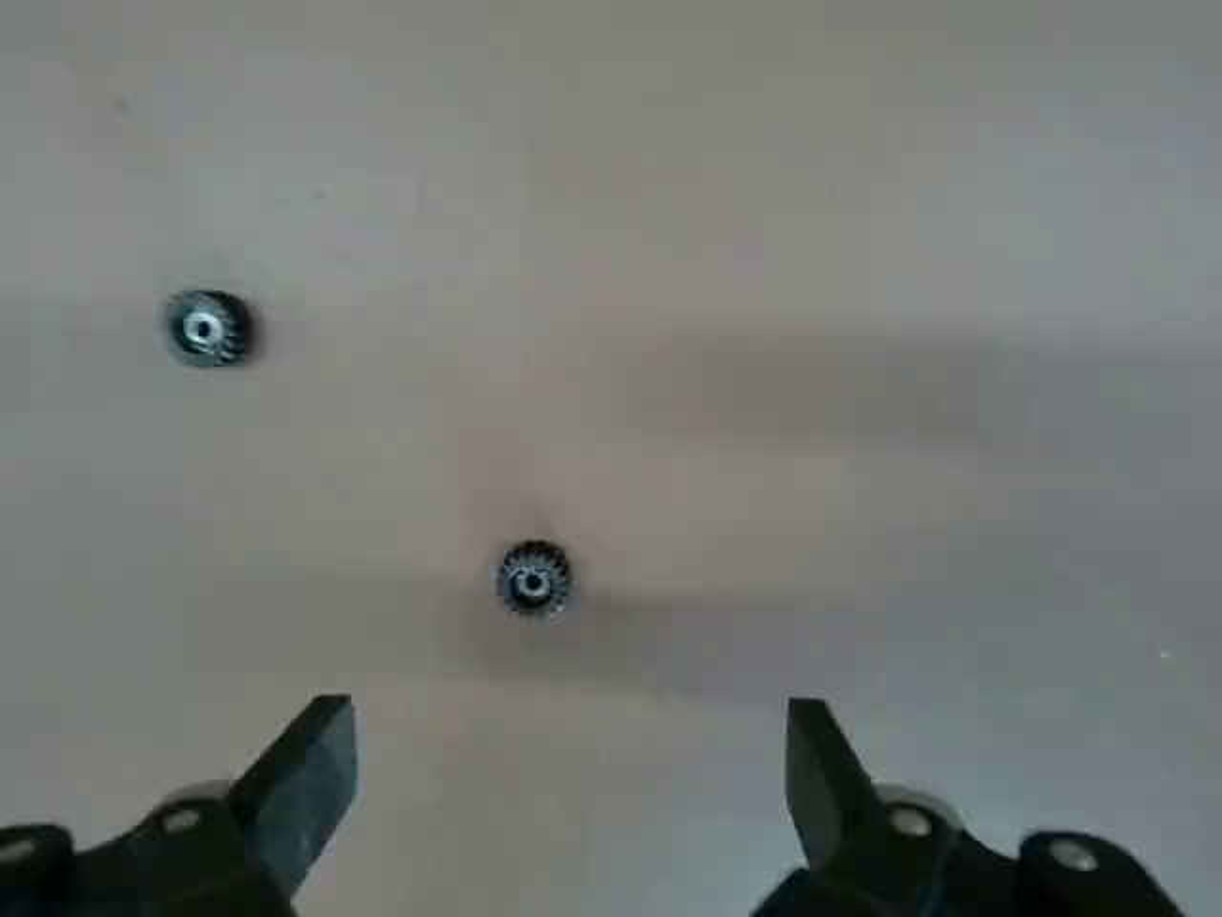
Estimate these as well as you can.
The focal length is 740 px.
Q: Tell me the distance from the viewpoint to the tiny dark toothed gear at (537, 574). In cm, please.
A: 21.6 centimeters.
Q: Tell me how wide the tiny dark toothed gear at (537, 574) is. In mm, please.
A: 22 millimeters.
